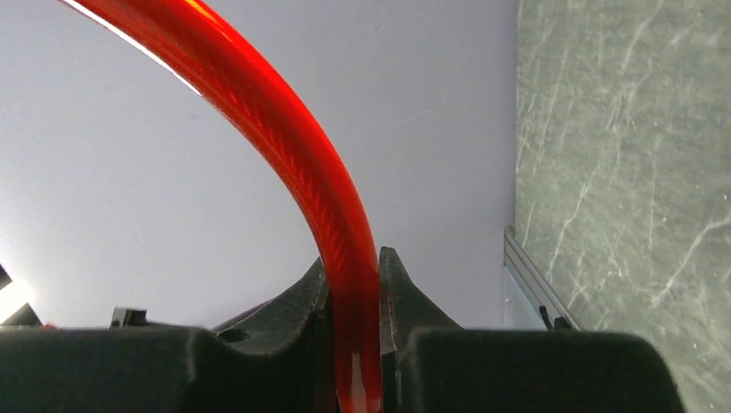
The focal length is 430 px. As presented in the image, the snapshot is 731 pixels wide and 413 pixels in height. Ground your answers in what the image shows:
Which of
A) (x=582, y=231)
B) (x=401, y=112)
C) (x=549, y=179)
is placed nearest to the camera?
(x=582, y=231)

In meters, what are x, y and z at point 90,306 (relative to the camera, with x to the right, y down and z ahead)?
(-0.485, 0.177, 0.766)

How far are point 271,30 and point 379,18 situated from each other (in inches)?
5.60

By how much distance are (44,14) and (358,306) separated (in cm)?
64.2

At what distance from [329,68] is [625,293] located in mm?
443

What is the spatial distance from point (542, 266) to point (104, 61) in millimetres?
657

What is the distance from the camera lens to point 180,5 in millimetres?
73

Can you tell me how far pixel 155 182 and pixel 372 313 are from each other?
0.635 meters

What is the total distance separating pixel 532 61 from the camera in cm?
51.5

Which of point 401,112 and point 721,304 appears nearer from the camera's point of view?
point 721,304

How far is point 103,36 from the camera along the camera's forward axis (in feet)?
1.792

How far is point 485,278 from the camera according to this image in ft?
2.493

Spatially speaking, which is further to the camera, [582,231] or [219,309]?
[219,309]

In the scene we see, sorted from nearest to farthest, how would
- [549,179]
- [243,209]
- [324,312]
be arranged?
[324,312]
[549,179]
[243,209]

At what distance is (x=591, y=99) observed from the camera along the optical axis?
40.3cm

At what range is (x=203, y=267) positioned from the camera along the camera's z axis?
0.727m

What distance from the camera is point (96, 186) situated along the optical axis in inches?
25.66

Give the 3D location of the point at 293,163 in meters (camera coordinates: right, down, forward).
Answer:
(-0.015, -0.009, 0.088)

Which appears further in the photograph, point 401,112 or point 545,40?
point 401,112

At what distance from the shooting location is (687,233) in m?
0.308

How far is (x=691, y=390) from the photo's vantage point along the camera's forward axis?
0.333m

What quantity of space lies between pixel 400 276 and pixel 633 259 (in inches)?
14.26

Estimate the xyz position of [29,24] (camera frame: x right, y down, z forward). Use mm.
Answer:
(-421, -228, 538)
